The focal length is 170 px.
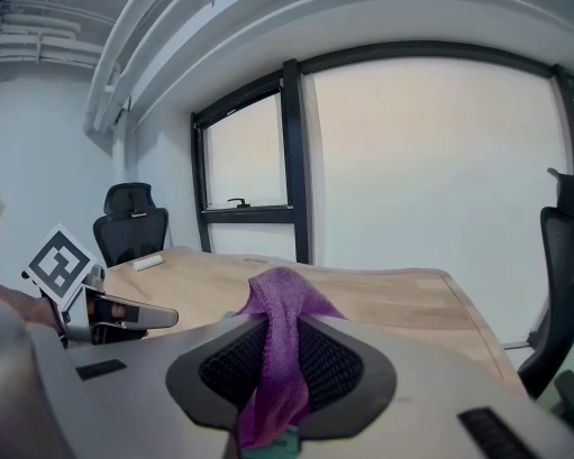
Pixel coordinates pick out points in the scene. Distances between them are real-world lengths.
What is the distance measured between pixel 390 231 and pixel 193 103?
60.72 inches

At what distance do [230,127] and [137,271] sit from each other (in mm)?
1043

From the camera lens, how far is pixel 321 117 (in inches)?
31.67

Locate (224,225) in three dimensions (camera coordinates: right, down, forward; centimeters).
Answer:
(-47.8, -3.4, 125.4)

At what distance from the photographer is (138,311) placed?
0.486ft

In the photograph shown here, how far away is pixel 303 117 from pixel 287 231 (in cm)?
64.4

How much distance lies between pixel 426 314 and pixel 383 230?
1.902 feet

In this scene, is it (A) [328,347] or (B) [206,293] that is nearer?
(A) [328,347]

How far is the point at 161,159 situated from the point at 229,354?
4.692ft

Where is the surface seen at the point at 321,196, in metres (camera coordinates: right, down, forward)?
(0.187, -0.175, 0.896)

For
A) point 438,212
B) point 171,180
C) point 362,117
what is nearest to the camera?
point 438,212

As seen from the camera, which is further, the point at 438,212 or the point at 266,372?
the point at 438,212

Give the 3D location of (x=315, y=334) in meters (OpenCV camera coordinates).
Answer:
(0.015, 0.056, 0.081)

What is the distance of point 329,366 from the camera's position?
6.6 centimetres

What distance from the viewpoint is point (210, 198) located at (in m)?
1.288

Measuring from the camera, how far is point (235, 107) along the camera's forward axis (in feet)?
3.181

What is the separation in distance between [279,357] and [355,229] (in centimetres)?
84.0

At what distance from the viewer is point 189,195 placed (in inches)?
47.49

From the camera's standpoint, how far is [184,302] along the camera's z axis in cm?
39.1

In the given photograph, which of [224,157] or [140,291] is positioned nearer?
[140,291]

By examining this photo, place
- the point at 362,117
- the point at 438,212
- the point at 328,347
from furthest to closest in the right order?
the point at 362,117
the point at 438,212
the point at 328,347

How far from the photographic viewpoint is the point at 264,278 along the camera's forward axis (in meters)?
0.121

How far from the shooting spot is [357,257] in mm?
864
